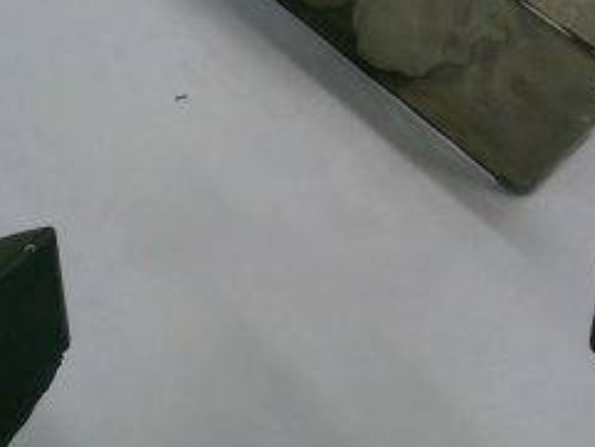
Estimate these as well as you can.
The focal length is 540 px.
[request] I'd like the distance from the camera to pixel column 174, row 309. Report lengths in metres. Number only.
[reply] 0.195
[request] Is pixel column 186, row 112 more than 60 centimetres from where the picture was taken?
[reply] no
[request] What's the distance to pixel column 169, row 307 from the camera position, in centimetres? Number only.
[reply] 19.5
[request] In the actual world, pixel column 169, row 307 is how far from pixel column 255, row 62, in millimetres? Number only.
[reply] 122
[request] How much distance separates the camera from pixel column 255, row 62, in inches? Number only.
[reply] 9.8
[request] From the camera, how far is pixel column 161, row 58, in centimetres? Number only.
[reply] 24.6
